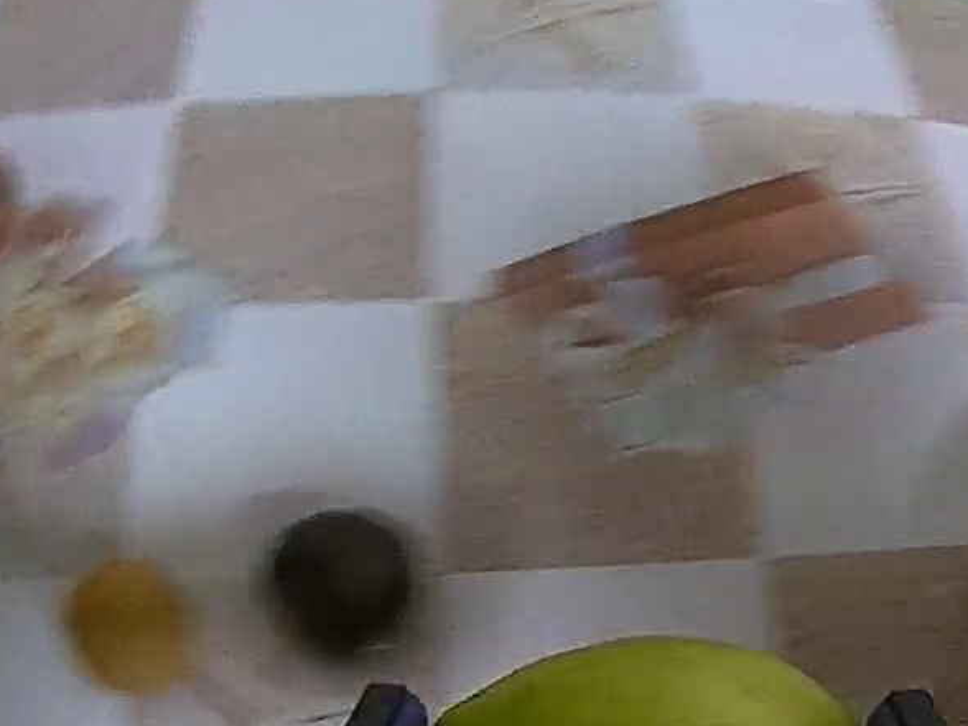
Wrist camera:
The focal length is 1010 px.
the dark fruit at column 338, row 570 breadth (inches): 1.0
